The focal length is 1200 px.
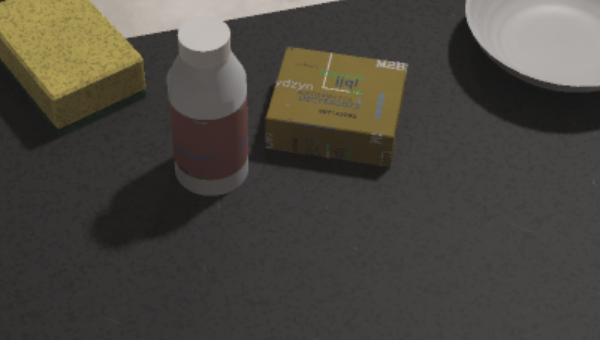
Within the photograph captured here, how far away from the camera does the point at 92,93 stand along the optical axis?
0.782 metres

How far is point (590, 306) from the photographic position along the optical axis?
2.316 ft

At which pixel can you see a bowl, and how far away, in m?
(566, 21), 0.869 m

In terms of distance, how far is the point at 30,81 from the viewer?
787mm

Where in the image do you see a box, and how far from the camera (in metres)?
[335, 107], 0.772 metres

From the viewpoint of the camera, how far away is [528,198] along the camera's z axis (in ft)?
2.498

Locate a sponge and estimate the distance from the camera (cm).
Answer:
(65, 54), 79.1 cm

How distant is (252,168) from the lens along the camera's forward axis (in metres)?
0.775
